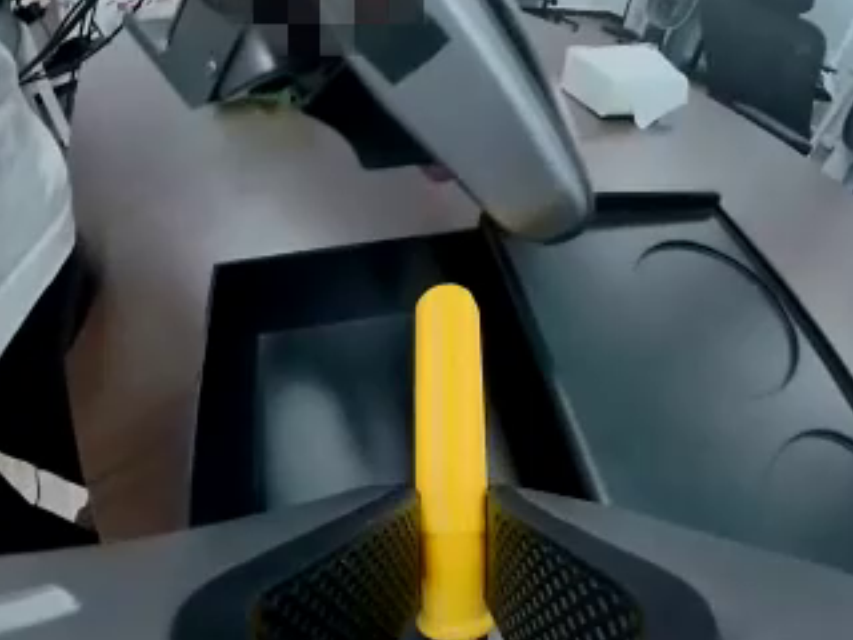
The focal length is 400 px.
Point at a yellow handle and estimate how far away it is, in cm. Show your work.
Pixel: (449, 324)
Edge pixels: (416, 464), (483, 463)
Apparent size = sqrt((483 - 416)^2 + (464 - 463)^2) = 67 px
Real size ≈ 2.0 cm
Depth = focal length * real size / apparent size = 400 * 2.0 / 67 = 11.9 cm
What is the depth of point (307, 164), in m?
0.316
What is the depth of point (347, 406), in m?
0.183
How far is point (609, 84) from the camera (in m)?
0.409
